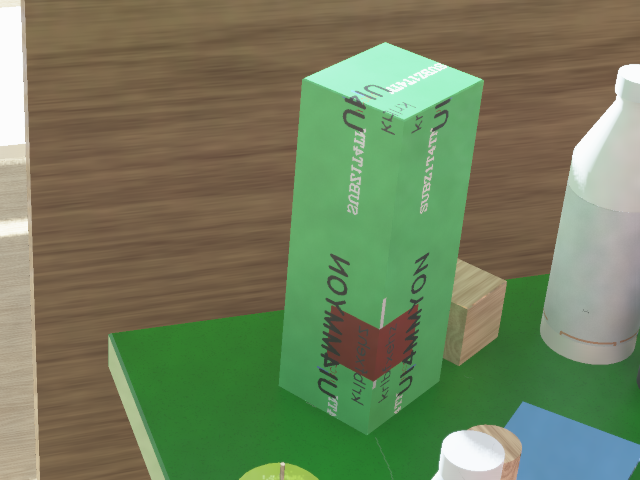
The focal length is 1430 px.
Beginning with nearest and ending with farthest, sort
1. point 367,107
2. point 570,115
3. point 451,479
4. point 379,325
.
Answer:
point 451,479, point 367,107, point 379,325, point 570,115

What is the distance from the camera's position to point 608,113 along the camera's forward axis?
2.977ft

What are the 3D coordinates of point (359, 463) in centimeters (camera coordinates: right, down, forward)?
(2.4, 13.5, 86.1)

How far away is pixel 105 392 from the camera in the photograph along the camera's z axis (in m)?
1.289

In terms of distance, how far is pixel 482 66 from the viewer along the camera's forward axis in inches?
49.08

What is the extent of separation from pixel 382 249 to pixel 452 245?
0.245ft

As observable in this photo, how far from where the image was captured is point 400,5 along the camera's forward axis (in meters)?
1.187

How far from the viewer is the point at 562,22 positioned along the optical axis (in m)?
1.252

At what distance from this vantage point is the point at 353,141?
0.801m

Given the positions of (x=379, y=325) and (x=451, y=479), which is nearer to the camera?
(x=451, y=479)

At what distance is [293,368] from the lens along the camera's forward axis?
90.4 cm

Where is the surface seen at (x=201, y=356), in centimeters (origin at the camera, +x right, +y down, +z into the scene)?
(-7.8, 7.7, 94.2)

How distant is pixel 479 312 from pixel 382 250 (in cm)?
15.3

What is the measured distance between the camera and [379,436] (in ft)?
2.903

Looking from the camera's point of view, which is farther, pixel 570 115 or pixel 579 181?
pixel 570 115

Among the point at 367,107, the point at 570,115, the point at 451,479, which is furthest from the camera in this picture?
the point at 570,115

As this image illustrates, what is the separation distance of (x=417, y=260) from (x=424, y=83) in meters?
0.106

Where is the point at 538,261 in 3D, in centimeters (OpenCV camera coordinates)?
(21.2, 2.1, 138.7)

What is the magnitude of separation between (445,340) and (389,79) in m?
0.215

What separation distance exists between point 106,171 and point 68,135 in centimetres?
4.8

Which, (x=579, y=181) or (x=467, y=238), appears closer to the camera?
(x=579, y=181)

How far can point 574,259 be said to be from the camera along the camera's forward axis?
0.939 metres

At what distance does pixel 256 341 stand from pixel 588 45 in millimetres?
486
